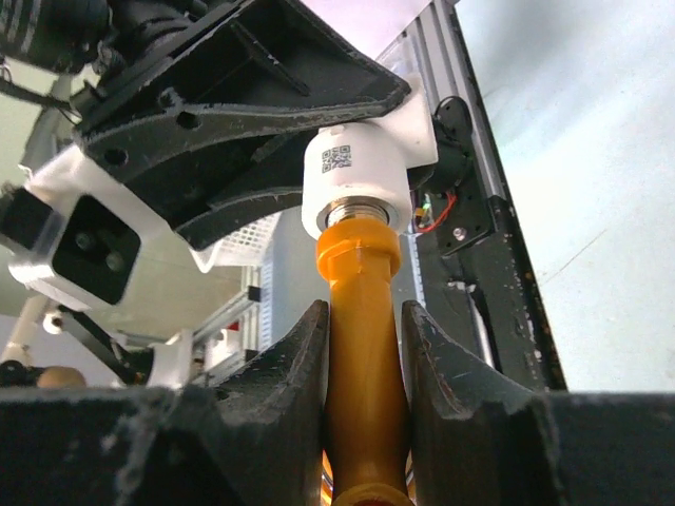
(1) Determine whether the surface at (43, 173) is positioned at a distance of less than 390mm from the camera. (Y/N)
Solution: Y
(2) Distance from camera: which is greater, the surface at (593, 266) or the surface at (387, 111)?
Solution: the surface at (593, 266)
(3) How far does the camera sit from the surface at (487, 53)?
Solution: 544mm
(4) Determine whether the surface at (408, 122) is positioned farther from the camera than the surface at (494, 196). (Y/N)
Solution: N
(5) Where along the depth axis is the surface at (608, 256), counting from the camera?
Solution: 361mm
